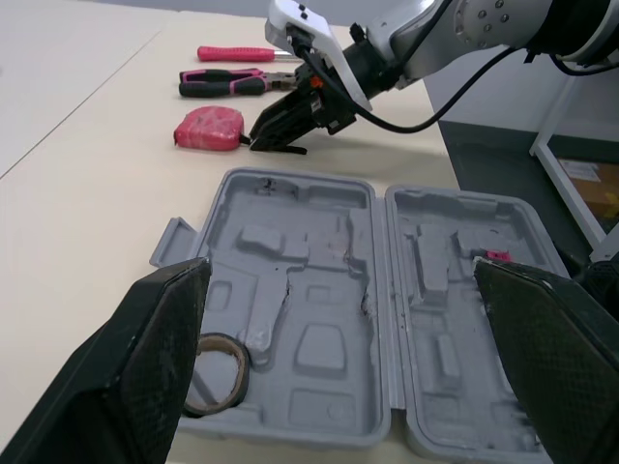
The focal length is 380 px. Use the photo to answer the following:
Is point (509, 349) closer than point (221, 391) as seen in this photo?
Yes

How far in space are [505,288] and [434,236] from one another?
7.62 inches

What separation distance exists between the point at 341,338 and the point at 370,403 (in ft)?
0.134

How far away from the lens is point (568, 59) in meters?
0.290

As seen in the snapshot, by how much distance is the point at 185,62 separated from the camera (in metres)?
0.499

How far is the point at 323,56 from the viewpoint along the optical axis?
0.292m

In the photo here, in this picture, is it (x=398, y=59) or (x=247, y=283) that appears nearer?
(x=247, y=283)

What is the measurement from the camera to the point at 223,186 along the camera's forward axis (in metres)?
0.290

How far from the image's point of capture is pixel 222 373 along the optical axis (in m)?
0.199

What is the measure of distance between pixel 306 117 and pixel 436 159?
0.444 feet

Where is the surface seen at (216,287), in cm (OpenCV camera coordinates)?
(-6.1, 3.4, 24.0)

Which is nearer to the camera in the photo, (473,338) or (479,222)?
(473,338)

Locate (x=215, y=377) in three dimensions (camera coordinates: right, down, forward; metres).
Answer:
(-0.051, 0.075, 0.198)

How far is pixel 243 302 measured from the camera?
0.233m

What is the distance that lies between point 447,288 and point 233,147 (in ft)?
0.761

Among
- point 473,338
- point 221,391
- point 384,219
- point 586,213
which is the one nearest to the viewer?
point 221,391

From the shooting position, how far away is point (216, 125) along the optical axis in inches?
14.37

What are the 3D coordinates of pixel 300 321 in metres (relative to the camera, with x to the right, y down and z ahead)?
(-0.007, 0.053, 0.230)

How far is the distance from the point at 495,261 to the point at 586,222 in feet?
4.894

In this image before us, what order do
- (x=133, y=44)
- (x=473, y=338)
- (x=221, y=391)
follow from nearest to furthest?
(x=221, y=391) → (x=473, y=338) → (x=133, y=44)

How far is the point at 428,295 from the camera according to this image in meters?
0.242

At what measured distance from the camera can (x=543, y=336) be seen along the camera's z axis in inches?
2.86

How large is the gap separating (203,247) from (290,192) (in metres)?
0.092
